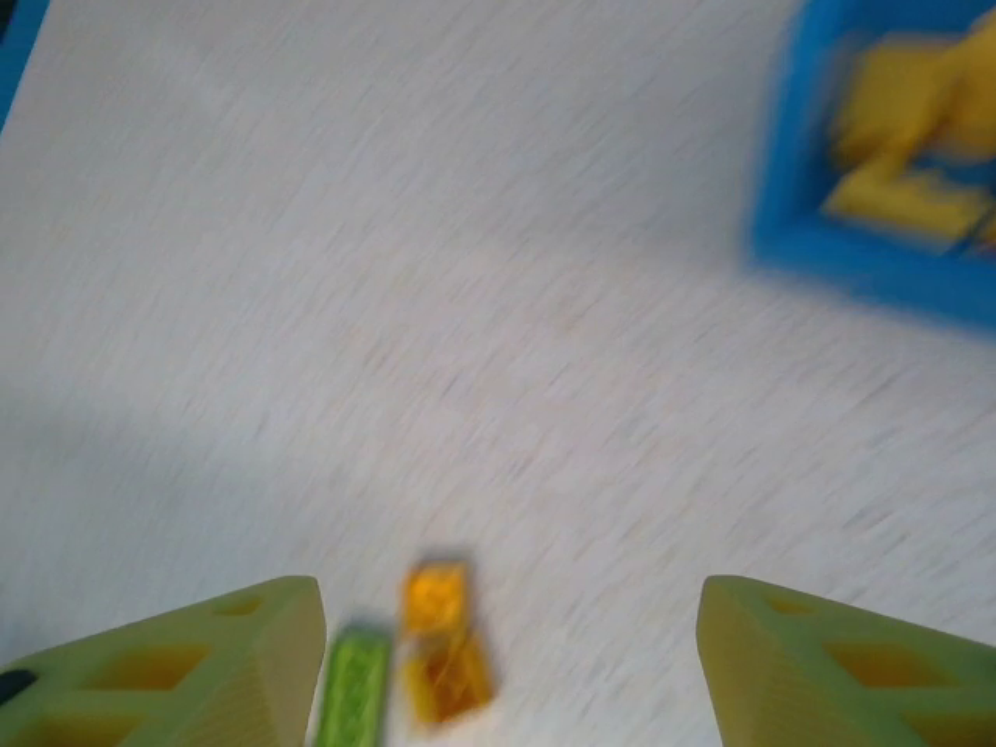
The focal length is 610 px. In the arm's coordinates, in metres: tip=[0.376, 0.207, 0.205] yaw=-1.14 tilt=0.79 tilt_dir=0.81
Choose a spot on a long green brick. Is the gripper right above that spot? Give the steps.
Long green brick: pixel (354, 704)
Where the gripper would land: (662, 562)
Error right in the picture ≈ -0.154 m
Error up in the picture ≈ -0.069 m
Picture right, in the arm's axes = (cos(yaw), sin(yaw)) = (cos(-1.14), sin(-1.14)) = (0.418, -0.909)
Picture up, in the arm's axes = (-sin(yaw), cos(yaw)) = (0.909, 0.418)
Move = error right * picture right + error up * picture up = -0.154 * (0.418, -0.909) + (-0.069) * (0.909, 0.418) = (-0.127, 0.111) m
New position = tip + move = (0.376, 0.207) + (-0.127, 0.111) = (0.249, 0.318) m
Length of the move = sqrt((-0.127)^2 + 0.111^2) = 0.169 m
Lined up (within 0.02 m)? 0.169 >= 0.02, so no
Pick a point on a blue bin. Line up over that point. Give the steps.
Blue bin: pixel (883, 268)
Where the gripper would land: (662, 562)
Error right in the picture ≈ 0.091 m
Error up in the picture ≈ 0.101 m
Picture right, in the arm's axes = (cos(yaw), sin(yaw)) = (cos(-1.14), sin(-1.14)) = (0.418, -0.909)
Picture up, in the arm's axes = (-sin(yaw), cos(yaw)) = (0.909, 0.418)
Move = error right * picture right + error up * picture up = 0.091 * (0.418, -0.909) + 0.101 * (0.909, 0.418) = (0.130, -0.041) m
New position = tip + move = (0.376, 0.207) + (0.130, -0.041) = (0.506, 0.166) m
Length of the move = sqrt(0.130^2 + (-0.041)^2) = 0.136 m
Lined up before moving (within 0.02 m)? 0.136 >= 0.02, so no
